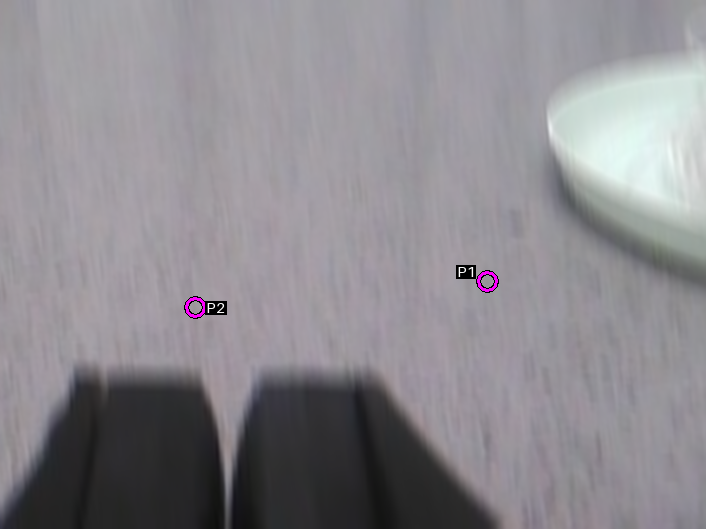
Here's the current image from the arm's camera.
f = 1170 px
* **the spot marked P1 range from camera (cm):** 35
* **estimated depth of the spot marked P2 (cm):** 33
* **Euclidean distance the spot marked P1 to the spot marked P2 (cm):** 9
